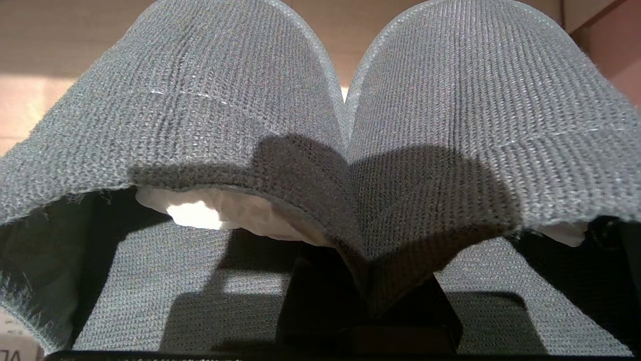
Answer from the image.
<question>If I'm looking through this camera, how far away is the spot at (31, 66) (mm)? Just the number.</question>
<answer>586</answer>
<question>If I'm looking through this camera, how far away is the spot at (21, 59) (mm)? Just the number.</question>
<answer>583</answer>
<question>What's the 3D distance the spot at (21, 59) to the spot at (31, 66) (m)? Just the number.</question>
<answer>0.019</answer>
